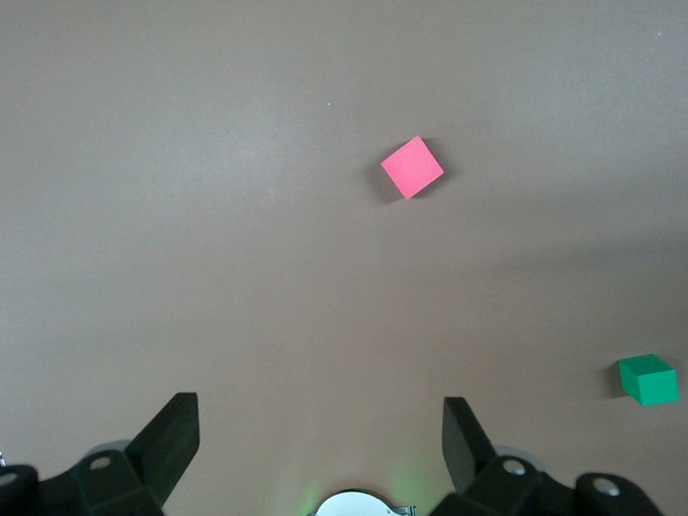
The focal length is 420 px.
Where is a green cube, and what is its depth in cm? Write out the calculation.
Location: (648, 378)
Opposite edges: (645, 355), (653, 405)
Size in the image = √((653 - 645)² + (405 - 355)²) = 51 px
Actual size ≈ 7.0 cm
Distance = focal length × actual size / size in the image = 420 × 7.0 / 51 = 57.6 cm
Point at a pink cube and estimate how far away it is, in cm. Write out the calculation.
Location: (412, 167)
Opposite edges: (394, 181), (431, 153)
Size in the image = √((431 - 394)² + (181 - 153)²) = 46 px
Actual size ≈ 5.9 cm
Distance = focal length × actual size / size in the image = 420 × 5.9 / 46 = 53.9 cm
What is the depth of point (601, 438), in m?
0.655
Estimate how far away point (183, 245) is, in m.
0.653
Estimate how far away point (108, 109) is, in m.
0.618
